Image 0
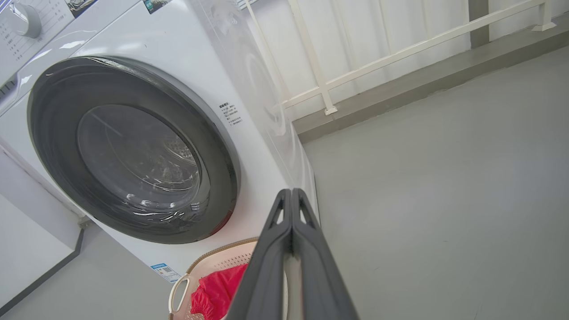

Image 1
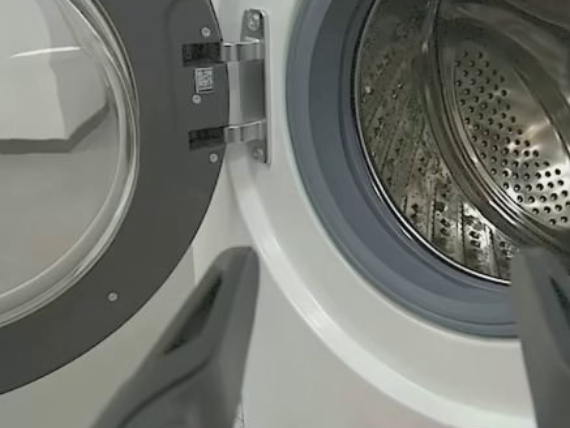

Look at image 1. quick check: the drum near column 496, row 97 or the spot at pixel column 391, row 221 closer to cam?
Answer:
spot at pixel column 391, row 221
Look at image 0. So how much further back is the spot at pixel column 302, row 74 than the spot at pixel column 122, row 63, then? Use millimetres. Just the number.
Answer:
898
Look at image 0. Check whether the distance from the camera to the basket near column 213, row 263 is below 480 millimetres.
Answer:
nope
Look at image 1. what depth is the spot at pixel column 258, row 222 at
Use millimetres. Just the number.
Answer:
624
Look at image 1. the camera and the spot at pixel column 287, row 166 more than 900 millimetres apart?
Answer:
nope
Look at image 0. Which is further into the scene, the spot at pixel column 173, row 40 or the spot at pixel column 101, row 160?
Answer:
spot at pixel column 101, row 160
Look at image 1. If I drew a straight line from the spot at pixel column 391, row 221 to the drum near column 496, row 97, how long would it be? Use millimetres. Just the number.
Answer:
277
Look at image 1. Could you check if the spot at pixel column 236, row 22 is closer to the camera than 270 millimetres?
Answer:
nope
